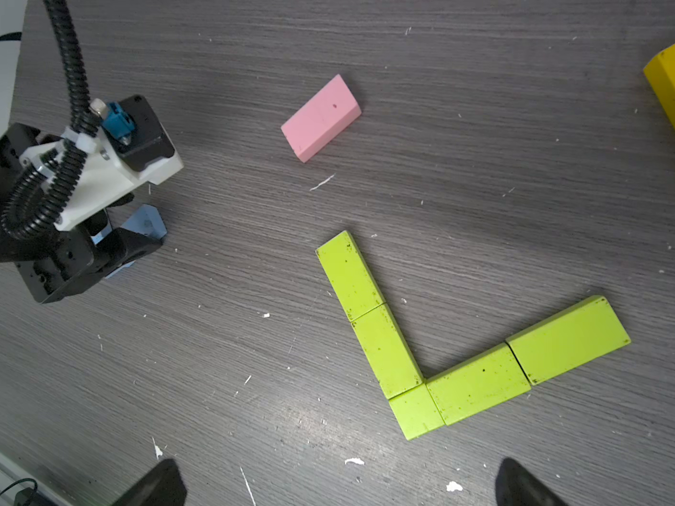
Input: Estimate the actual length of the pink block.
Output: 6.0 centimetres
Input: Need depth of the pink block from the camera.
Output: 25.0 centimetres
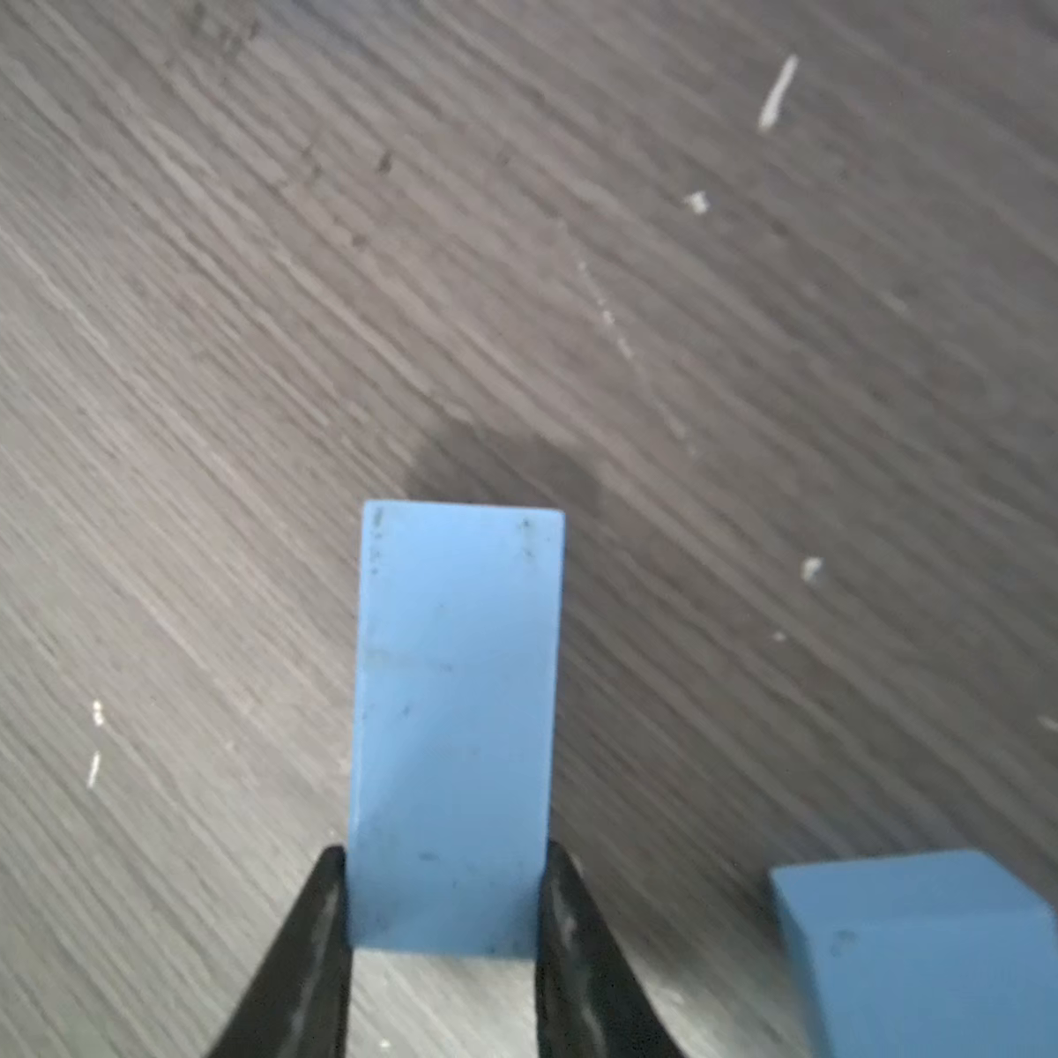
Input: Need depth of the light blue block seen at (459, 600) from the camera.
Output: 8.0 centimetres
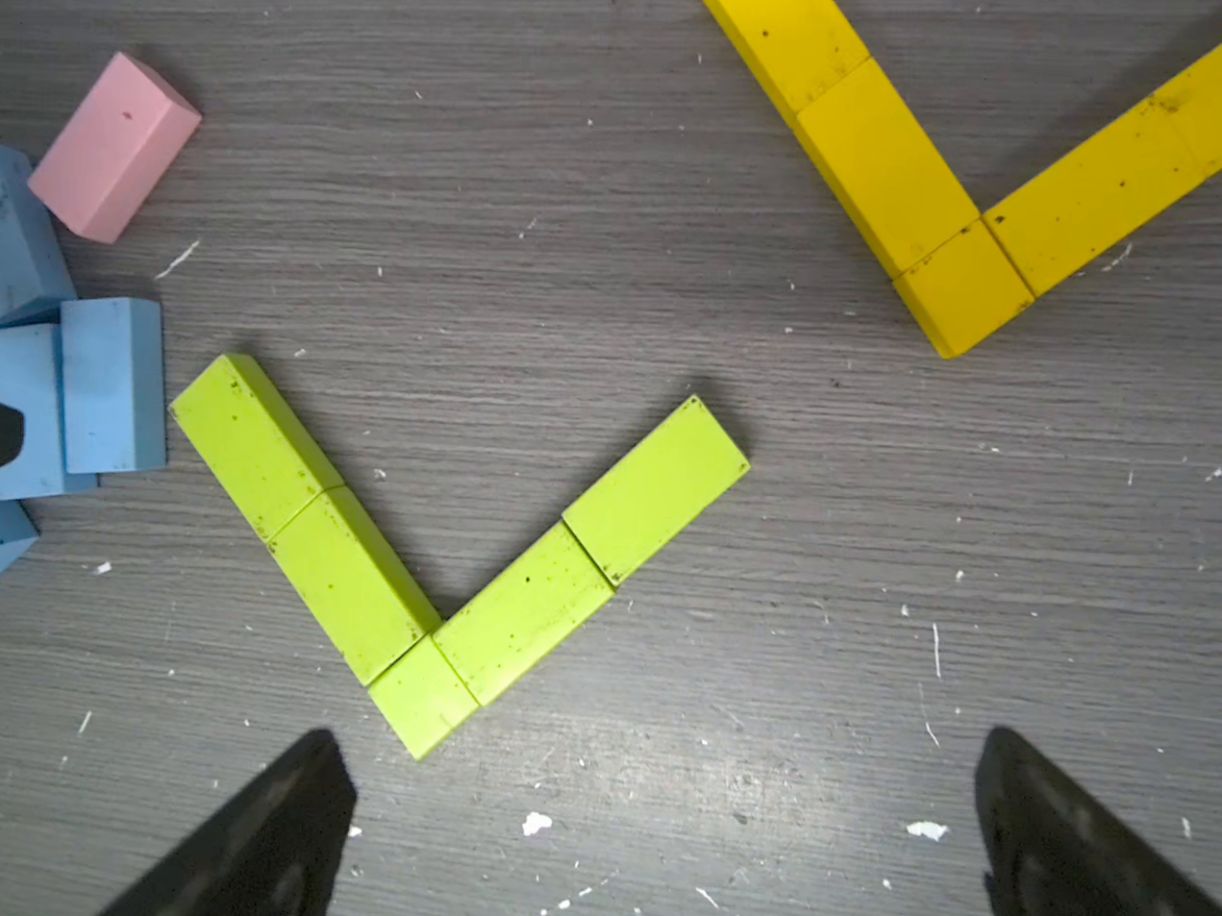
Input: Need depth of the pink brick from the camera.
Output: 24.0 centimetres
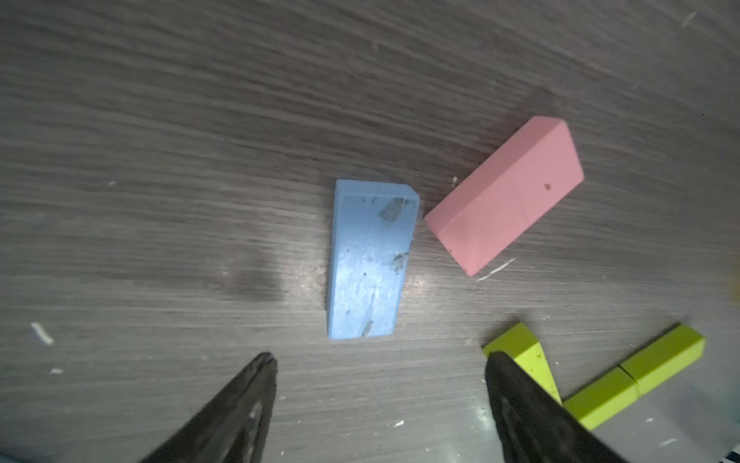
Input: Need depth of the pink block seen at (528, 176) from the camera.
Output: 9.2 centimetres
